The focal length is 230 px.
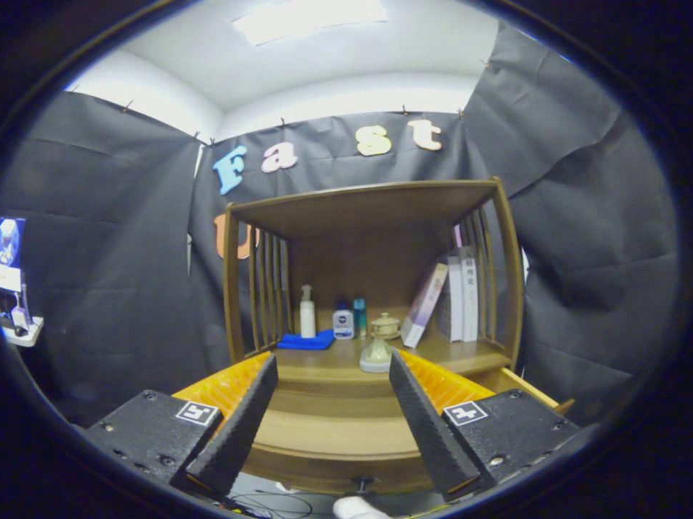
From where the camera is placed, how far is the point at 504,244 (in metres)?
0.359

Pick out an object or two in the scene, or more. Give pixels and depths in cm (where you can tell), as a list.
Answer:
- small dark knob [364, 481]
- teal bottle [360, 315]: 67.5 cm
- wooden cabinet [367, 216]: 55.7 cm
- countertop [447, 355]: 42.4 cm
- white pump bottle [307, 312]: 68.0 cm
- small lidded pot [386, 325]: 61.1 cm

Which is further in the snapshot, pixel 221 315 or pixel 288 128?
pixel 288 128

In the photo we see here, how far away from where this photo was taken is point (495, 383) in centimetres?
30.5

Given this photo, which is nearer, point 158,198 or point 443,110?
point 158,198

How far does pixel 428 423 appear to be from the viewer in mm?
65

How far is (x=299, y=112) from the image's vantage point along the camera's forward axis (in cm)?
140.8

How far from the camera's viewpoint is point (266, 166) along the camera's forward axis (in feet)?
4.054

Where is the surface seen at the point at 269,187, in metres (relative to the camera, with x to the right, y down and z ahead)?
(-0.431, -0.473, 1.205)

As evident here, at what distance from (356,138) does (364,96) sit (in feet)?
2.079

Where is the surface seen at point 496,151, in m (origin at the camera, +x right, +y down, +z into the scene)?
(0.745, -0.611, 0.839)

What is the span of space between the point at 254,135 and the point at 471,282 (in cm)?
162.4

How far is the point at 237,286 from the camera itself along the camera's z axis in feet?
1.409

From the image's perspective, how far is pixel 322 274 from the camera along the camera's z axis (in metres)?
0.742

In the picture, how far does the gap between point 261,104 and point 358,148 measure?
1.343 meters

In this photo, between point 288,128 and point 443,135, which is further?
point 288,128

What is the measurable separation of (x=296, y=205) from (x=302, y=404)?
1.652 feet

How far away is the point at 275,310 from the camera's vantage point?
628mm
